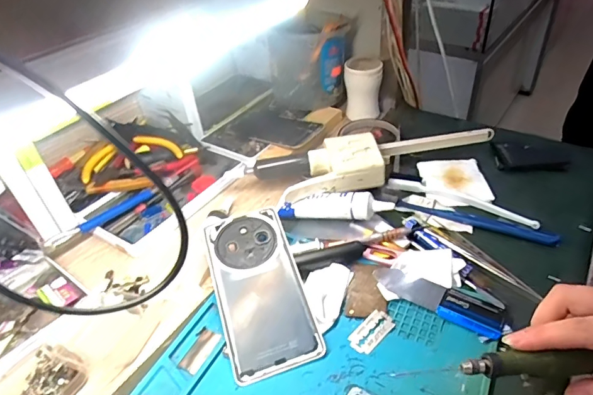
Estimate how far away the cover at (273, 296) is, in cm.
39.4
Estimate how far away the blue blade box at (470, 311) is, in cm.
37.8
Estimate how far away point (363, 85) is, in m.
0.618
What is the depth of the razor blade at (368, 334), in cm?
37.1
